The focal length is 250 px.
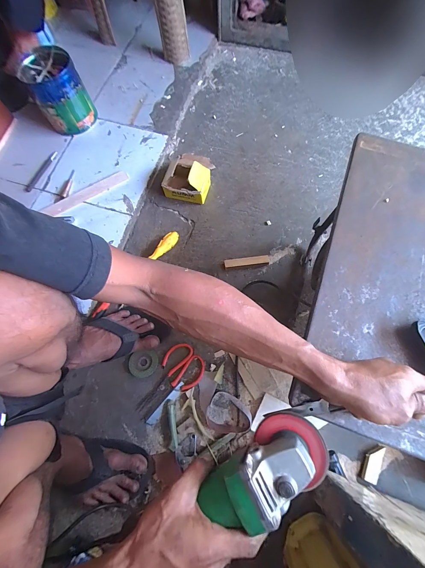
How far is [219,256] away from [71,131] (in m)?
0.587

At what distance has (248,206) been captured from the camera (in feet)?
2.303

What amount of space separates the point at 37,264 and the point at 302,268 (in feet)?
1.850

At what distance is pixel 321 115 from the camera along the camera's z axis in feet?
2.620

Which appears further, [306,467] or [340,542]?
[340,542]

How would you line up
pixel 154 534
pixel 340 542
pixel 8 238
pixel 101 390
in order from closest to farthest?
1. pixel 8 238
2. pixel 154 534
3. pixel 340 542
4. pixel 101 390

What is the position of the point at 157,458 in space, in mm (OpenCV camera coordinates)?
(-117, 373, 533)

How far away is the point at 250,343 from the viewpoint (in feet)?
0.956

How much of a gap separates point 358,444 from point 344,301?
35.8 cm

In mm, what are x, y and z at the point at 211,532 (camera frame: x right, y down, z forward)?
(-1, 251, 253)

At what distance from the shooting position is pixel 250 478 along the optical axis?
0.259 m

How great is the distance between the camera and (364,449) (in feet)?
1.705

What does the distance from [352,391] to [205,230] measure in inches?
20.50

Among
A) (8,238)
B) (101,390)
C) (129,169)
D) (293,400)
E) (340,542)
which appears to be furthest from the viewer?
(129,169)

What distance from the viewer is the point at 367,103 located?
78.3 centimetres

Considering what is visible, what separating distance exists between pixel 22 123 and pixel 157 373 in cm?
85.1

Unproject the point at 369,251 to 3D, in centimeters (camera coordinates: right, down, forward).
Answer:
(25.1, -5.2, 40.0)

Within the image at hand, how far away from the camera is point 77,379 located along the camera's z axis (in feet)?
1.940

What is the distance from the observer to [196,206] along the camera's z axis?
0.708 meters

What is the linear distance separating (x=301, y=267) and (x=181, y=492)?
0.521 metres

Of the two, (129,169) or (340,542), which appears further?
(129,169)

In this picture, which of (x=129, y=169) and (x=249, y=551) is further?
(x=129, y=169)

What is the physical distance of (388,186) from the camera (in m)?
0.431
